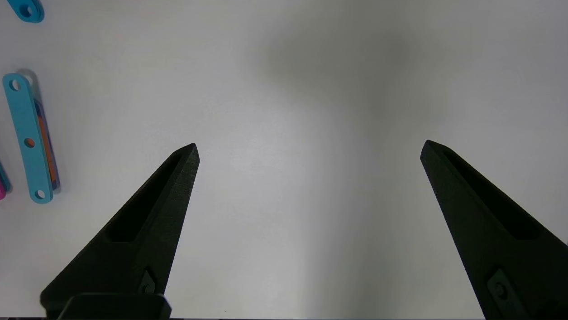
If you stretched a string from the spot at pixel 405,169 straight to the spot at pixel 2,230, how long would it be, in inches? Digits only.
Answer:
16.2
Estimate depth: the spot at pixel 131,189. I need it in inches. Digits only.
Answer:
11.4
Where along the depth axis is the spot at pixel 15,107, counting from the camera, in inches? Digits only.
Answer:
10.1
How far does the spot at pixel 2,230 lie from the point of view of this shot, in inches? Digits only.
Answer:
12.0
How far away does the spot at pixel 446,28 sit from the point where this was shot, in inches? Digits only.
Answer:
9.5
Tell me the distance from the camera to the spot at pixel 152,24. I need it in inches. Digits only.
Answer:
9.7
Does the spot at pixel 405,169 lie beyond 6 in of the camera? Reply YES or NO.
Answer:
YES
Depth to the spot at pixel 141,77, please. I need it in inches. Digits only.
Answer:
10.2
